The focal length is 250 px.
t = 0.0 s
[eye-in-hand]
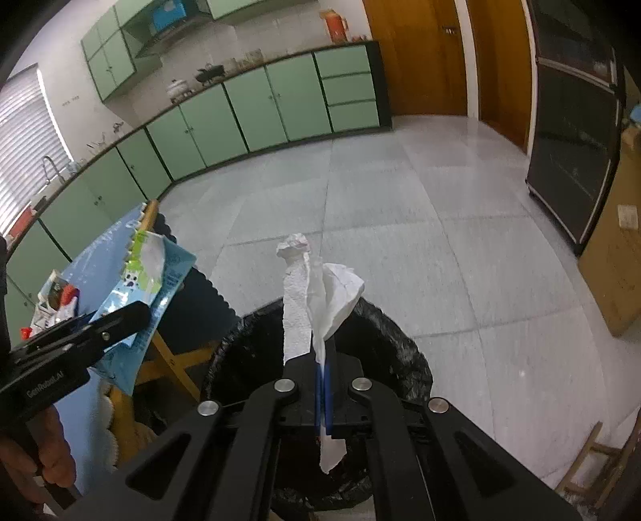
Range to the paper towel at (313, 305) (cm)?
The depth is 11.2 centimeters.
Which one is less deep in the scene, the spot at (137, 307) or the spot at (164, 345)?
the spot at (137, 307)
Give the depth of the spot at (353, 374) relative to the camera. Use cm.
That's 8.8 centimeters.
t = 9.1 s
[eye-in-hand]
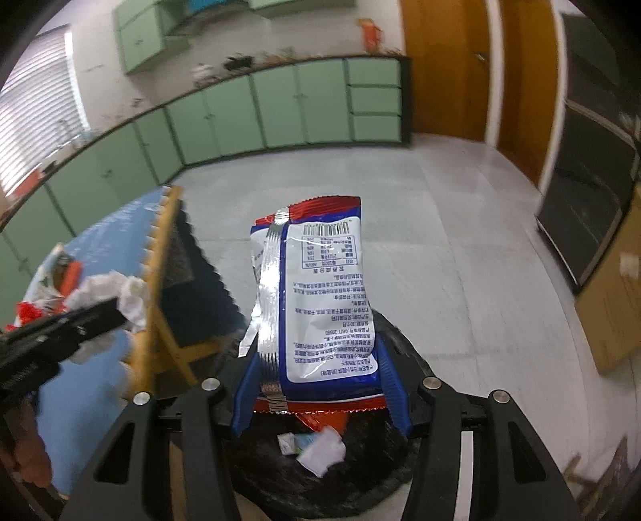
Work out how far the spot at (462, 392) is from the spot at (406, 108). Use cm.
Somewhere around 182.7 centimeters.
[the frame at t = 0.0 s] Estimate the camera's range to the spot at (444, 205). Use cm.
I'd say 96.7 centimeters.
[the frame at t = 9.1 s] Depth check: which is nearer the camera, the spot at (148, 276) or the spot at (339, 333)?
The spot at (339, 333), I think.
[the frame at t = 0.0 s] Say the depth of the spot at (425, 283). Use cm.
That's 73.9 centimeters.
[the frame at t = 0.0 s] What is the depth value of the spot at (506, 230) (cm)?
79.3 centimeters from the camera.
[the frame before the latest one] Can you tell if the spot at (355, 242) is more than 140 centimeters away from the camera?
No.
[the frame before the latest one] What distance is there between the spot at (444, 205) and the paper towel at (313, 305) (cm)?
Approximately 106.5 centimeters.
